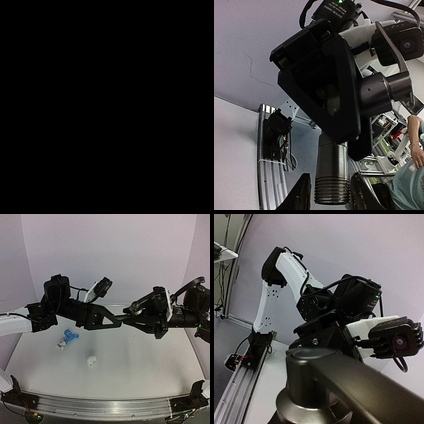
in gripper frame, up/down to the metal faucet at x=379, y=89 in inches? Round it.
Up 2 inches.
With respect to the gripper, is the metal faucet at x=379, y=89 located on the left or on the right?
Right.
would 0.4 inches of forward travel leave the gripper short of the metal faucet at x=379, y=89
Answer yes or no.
Yes.
